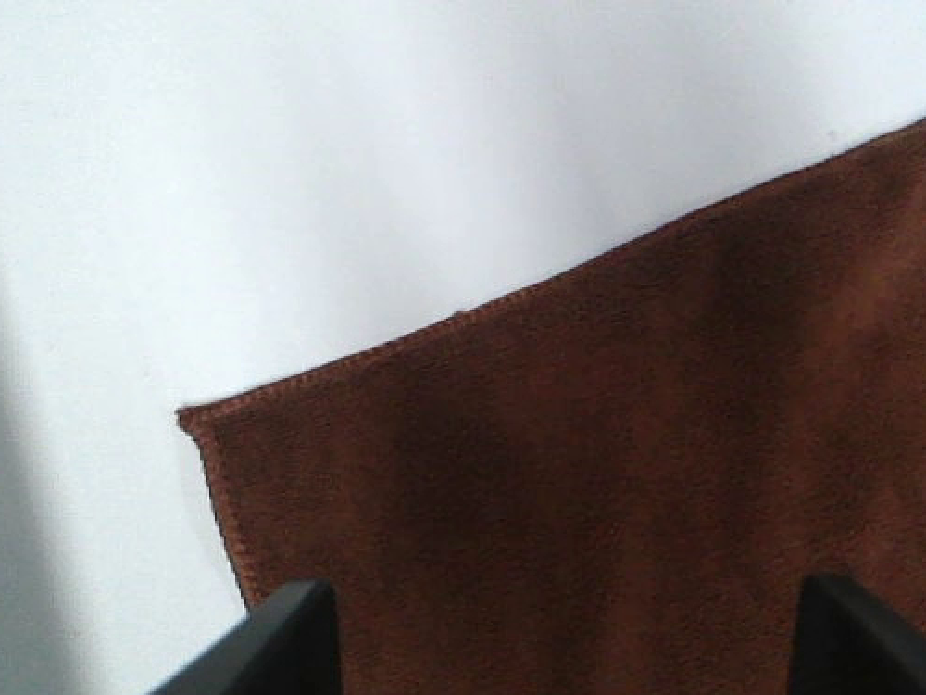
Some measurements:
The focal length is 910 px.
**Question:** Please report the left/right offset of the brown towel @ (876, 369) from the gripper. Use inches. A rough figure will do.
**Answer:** Right 3in.

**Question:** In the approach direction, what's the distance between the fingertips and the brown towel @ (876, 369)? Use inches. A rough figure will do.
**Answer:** 4in.

